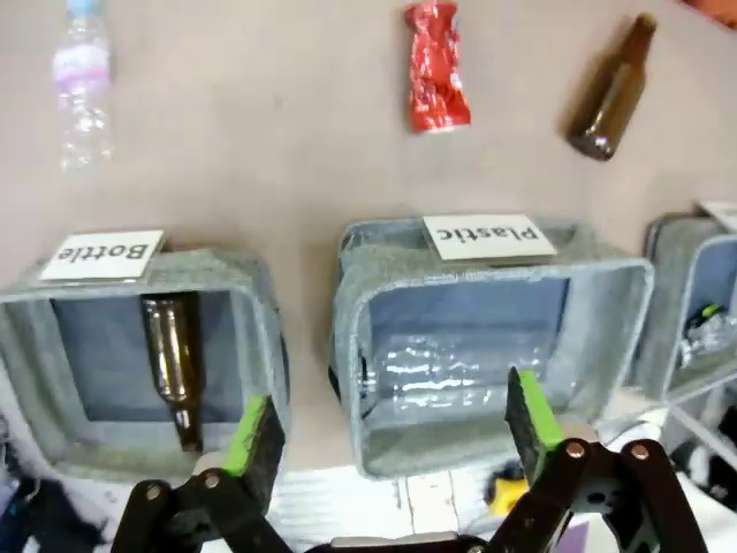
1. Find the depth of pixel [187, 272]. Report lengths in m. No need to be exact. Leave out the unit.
0.31
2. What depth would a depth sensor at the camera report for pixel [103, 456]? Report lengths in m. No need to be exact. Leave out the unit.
0.38
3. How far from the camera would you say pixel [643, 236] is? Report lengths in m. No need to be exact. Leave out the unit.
0.44
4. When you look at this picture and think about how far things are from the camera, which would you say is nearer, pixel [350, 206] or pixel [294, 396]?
pixel [350, 206]
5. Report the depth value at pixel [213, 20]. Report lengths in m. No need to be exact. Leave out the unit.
0.30
